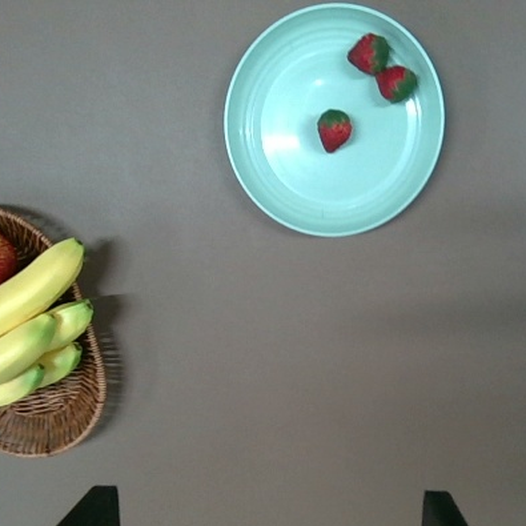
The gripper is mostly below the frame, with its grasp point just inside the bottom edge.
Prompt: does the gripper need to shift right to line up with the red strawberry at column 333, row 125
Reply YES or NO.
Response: YES

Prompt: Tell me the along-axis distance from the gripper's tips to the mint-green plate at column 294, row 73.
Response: 33.4 centimeters

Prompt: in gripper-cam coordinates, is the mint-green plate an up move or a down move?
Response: up

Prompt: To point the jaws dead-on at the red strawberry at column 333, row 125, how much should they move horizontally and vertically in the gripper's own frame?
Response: right 3.6 centimeters and up 21.3 centimeters

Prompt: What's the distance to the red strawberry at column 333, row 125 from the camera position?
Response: 45.7 centimeters

